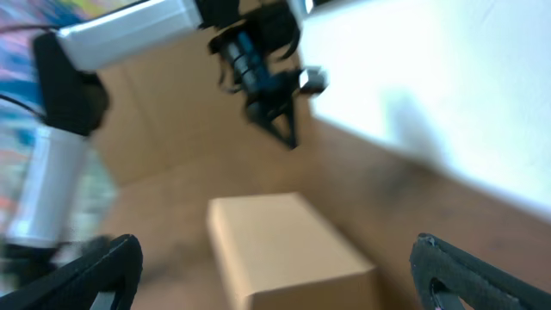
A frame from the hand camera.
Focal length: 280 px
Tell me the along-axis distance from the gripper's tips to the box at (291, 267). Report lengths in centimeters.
14.5 cm
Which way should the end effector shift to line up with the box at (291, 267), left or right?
right
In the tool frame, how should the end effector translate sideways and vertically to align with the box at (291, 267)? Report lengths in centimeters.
right: 1.8 cm; down: 15.9 cm
